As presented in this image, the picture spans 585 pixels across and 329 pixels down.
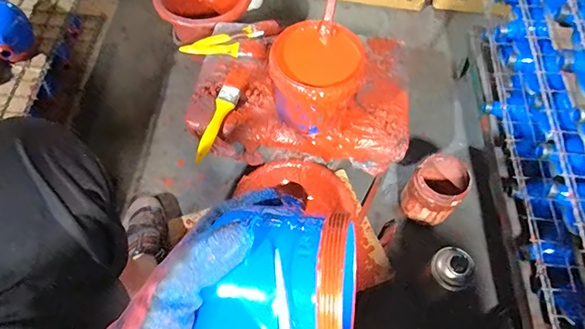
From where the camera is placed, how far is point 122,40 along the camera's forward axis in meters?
1.09

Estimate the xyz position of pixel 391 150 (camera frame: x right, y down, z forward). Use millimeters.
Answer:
(168, -24, 708)

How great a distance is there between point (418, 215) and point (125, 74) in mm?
753

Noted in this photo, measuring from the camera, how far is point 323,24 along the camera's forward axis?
0.64 m

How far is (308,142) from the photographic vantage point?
2.358 feet

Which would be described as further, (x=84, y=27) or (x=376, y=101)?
(x=84, y=27)

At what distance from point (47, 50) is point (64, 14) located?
87 millimetres

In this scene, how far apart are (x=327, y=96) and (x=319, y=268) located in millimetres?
437

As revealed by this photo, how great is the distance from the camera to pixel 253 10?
1135mm

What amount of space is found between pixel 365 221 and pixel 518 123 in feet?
1.06

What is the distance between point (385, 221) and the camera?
0.82 m

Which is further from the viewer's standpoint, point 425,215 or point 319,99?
point 425,215

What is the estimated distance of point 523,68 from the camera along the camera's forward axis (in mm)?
738

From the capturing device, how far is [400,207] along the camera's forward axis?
2.723 ft

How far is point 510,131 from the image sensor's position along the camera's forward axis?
2.362 feet

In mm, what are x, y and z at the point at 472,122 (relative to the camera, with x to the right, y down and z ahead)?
(418, -97, 972)

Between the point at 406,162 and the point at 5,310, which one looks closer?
the point at 5,310

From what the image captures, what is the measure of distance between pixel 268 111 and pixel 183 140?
222mm

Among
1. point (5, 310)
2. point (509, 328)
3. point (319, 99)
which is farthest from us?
point (509, 328)

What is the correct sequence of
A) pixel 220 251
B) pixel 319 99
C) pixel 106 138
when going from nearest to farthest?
1. pixel 220 251
2. pixel 319 99
3. pixel 106 138

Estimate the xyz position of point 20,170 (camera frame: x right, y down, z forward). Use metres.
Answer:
(-0.230, 0.005, 0.341)

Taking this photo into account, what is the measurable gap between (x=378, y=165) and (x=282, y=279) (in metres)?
0.58

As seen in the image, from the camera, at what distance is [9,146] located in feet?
1.14
